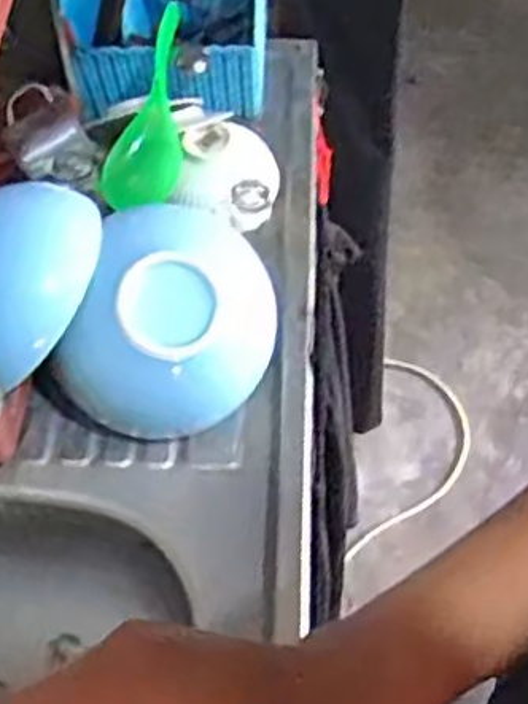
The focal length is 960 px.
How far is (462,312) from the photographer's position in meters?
1.804

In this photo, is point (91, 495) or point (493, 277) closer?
point (91, 495)

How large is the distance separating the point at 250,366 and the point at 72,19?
13.32 inches

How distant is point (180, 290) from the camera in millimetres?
669

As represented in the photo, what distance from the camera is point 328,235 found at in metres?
0.914

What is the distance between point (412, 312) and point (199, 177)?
3.414 feet

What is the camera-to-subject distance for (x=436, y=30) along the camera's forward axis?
2.296m

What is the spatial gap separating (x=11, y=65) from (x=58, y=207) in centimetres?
19.4

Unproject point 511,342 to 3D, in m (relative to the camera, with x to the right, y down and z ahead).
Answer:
(0.465, -0.018, 1.780)

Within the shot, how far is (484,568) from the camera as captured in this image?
37.7 centimetres

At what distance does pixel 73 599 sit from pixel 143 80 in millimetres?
443

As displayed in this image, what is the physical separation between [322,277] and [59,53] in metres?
0.305

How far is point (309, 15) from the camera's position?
0.941 meters

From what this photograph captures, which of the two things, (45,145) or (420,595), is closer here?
(420,595)

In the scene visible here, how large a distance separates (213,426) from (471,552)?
1.187 feet

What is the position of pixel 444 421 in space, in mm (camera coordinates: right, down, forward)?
(320, 124, 1688)

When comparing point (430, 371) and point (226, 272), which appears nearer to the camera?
point (226, 272)

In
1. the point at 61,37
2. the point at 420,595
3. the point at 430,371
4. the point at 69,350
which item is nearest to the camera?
the point at 420,595

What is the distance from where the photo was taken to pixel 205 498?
712 millimetres

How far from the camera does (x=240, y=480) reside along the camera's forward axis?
718 millimetres

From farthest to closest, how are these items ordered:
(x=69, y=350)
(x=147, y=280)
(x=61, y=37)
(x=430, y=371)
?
(x=430, y=371), (x=61, y=37), (x=69, y=350), (x=147, y=280)

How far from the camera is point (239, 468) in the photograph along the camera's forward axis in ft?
2.366

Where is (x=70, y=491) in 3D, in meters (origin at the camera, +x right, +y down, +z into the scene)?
(-0.141, 0.102, 0.711)
